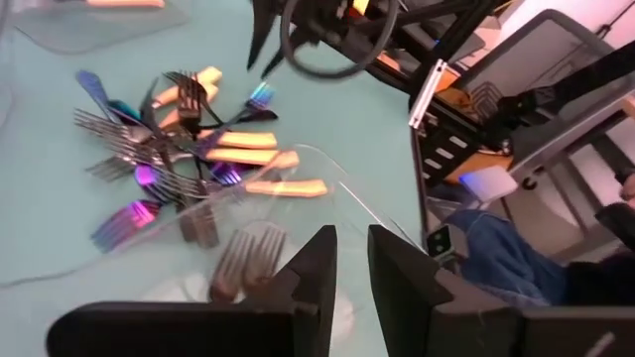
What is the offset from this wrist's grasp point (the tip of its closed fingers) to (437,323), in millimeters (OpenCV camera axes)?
(10, 6, -54)

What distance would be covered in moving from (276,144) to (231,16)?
32.5cm

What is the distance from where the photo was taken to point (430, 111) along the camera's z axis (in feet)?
2.463

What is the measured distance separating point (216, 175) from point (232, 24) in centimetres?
35.1

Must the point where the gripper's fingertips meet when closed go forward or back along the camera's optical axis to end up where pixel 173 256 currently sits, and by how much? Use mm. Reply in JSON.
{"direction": "forward", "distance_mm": 165}

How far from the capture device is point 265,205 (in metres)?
0.355

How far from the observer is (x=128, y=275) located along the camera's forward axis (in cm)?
25.0

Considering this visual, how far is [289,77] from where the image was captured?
0.539m

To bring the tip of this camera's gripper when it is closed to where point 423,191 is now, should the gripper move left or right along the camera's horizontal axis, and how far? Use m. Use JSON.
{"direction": "right", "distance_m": 0.155}

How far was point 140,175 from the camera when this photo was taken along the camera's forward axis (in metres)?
0.301

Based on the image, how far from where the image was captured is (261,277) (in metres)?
0.298

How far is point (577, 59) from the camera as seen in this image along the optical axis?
105.7 cm

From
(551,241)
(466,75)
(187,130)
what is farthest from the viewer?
(551,241)

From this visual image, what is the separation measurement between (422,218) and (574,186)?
2.568 m

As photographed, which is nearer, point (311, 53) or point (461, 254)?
point (461, 254)

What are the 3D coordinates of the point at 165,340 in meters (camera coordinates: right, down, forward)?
(-0.018, 0.018, 0.036)

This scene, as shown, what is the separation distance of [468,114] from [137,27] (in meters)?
0.725

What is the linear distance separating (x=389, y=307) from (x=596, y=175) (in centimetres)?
310.8

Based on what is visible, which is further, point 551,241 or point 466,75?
point 551,241

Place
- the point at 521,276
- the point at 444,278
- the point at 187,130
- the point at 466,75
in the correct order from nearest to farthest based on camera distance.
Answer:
the point at 444,278, the point at 187,130, the point at 521,276, the point at 466,75

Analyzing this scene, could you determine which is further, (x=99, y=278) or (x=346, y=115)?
(x=346, y=115)

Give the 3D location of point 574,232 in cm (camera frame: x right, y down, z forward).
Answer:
(169.0, 33.8, 211.0)

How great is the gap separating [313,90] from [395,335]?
510mm

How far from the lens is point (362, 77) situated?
67.8 centimetres

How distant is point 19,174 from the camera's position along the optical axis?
257mm

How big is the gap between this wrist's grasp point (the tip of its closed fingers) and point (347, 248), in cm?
27.2

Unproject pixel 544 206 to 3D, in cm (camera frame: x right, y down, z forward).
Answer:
(160.4, 18.0, 228.2)
